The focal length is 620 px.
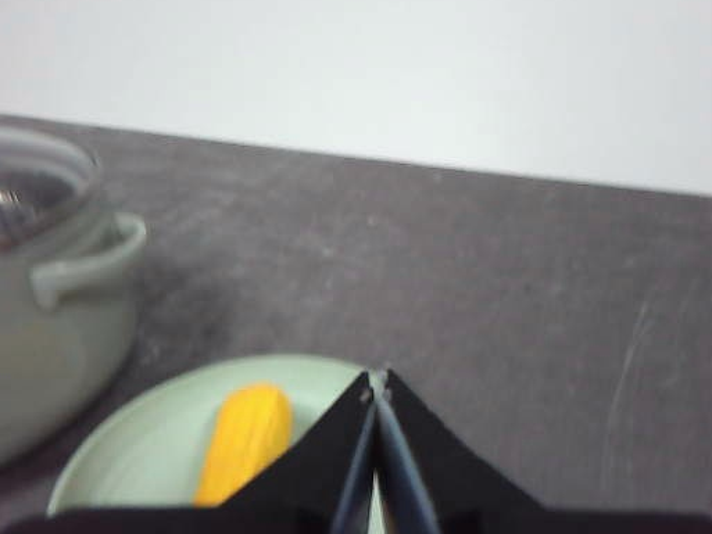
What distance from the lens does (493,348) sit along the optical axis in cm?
45.9

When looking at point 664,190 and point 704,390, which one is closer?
point 704,390

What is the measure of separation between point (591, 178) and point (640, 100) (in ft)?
0.342

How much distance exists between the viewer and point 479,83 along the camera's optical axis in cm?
75.8

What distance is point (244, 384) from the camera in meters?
0.401

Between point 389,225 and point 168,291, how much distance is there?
9.24 inches

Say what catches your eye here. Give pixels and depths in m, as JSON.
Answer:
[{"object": "corn", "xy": [244, 441], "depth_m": 0.326}, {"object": "steamer", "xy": [6, 311], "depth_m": 0.309}, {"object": "plate", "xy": [146, 455], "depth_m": 0.359}]

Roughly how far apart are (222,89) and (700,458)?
736mm

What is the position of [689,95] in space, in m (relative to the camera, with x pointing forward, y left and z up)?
(0.685, -0.369, 0.191)

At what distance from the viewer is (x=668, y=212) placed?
67.5cm

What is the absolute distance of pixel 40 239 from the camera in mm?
322

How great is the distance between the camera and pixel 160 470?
1.158 ft

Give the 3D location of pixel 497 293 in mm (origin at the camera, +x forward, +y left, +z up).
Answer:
(530, -121, -23)

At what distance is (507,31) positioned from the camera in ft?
2.366

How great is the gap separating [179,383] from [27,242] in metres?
0.125

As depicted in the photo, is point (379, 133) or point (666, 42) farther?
point (379, 133)

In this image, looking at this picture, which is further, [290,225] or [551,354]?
[290,225]

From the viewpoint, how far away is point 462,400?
1.344 ft
